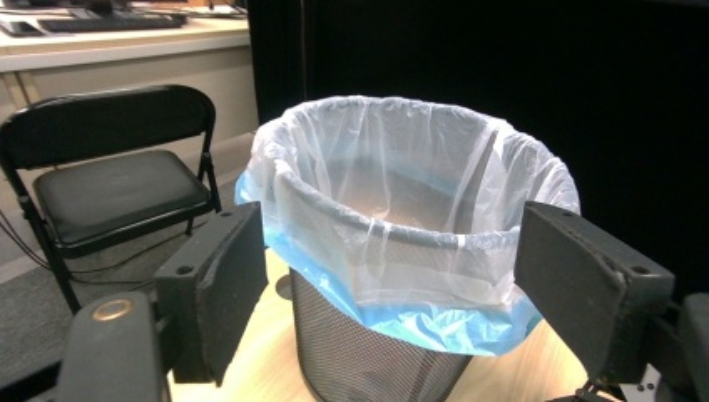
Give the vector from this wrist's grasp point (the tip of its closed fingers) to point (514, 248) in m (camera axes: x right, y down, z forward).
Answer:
(0.079, 0.019, 0.087)

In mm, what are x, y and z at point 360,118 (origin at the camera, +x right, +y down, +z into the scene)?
(6, -87, 381)

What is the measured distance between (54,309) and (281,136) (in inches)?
53.26

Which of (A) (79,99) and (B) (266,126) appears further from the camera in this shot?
(A) (79,99)

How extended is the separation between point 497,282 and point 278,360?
0.995ft

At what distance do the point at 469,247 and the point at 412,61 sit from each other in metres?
1.306

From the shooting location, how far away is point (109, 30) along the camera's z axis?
4.231 feet

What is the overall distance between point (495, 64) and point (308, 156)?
1102mm

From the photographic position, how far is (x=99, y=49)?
1.184 m

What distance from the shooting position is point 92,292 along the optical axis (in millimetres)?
1240

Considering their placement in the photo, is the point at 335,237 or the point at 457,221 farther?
the point at 457,221

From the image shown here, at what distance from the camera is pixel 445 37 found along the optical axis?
4.147ft

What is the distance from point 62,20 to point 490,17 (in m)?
1.474

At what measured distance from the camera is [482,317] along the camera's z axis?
0.203 metres

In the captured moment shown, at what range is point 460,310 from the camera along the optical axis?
0.679 feet

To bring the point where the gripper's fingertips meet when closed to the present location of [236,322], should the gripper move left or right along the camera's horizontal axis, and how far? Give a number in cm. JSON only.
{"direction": "left", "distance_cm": 3.7}

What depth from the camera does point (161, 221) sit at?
100.5cm

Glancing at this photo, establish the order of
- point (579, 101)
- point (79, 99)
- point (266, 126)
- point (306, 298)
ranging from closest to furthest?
point (266, 126)
point (306, 298)
point (79, 99)
point (579, 101)

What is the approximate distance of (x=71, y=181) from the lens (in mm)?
1037

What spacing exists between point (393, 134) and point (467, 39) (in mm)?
1017

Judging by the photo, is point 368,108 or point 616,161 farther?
point 616,161

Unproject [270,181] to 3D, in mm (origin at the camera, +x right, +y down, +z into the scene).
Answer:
(-61, -14, 261)

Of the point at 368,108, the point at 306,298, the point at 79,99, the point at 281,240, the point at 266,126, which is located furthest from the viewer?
the point at 79,99

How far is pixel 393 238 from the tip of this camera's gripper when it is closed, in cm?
8.6

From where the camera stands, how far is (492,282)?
0.198 m

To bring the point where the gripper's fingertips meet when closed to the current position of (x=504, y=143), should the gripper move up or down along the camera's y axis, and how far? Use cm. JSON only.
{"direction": "up", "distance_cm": 6.2}

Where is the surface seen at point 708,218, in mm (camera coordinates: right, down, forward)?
(1059, 52, 1081)
